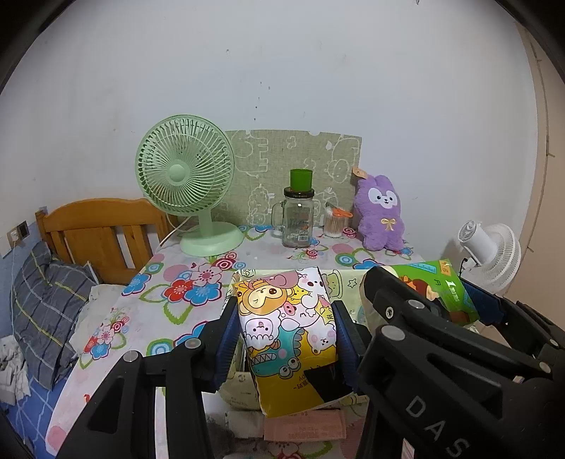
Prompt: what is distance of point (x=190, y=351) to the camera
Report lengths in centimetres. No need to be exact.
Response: around 7 centimetres

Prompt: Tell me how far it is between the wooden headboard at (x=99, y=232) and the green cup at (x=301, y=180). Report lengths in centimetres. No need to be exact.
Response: around 78 centimetres

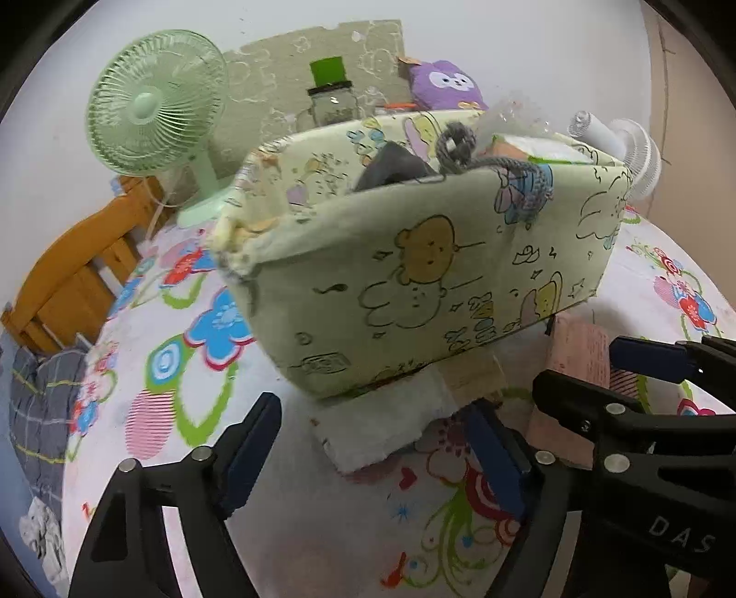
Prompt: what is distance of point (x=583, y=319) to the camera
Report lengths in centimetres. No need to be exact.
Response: around 14 centimetres

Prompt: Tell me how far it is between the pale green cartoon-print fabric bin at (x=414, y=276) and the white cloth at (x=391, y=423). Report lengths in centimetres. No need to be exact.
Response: around 6 centimetres

